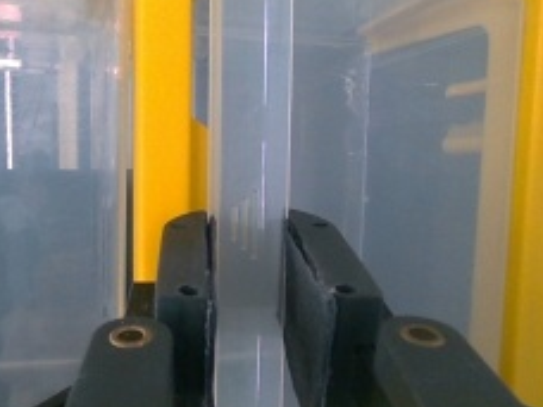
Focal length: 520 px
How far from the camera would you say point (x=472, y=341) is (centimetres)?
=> Roughly 13.6 centimetres.
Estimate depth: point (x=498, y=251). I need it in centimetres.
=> Roughly 14.4 centimetres.
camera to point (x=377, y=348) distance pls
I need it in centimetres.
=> Roughly 7.2 centimetres.
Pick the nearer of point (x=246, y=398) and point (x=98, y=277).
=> Point (x=246, y=398).
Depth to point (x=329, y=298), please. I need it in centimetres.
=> Roughly 7.5 centimetres.
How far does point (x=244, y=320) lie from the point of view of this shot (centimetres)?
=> Roughly 8.9 centimetres.
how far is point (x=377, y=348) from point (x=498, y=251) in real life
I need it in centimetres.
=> Roughly 8.5 centimetres.
